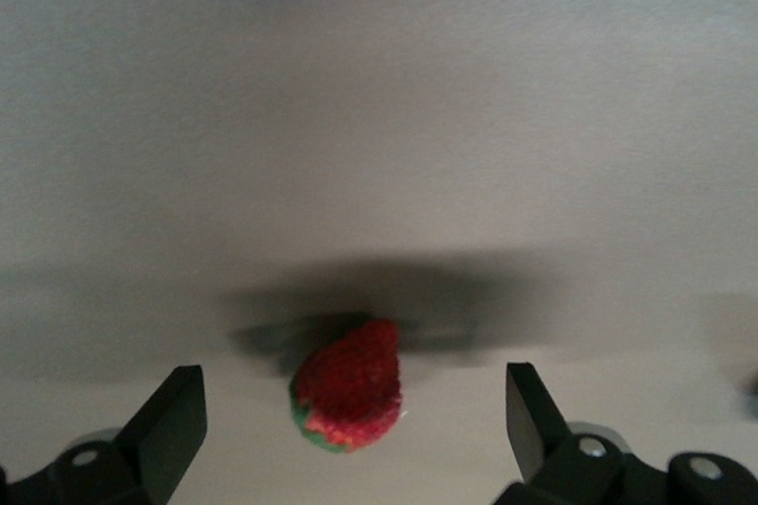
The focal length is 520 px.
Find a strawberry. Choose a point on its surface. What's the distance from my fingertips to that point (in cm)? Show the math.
Where the fingertips would meet: pixel (356, 374), depth ≈ 16.4 cm
Strawberry: pixel (348, 387), depth ≈ 14.5 cm
Forward = object depth - fingertip depth = 14.5 - 16.4 = -1.9 cm
Right of the fingertips ≈ -0.1 cm
Down from the fingertips ≈ -0.3 cm
Distance = √(forward² + right² + down²) = √((-1.9)² + (-0.1)² + (-0.3)²) = 1.9 cm
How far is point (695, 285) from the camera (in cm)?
15.7
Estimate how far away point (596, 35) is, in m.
0.12
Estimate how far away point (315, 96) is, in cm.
12.5
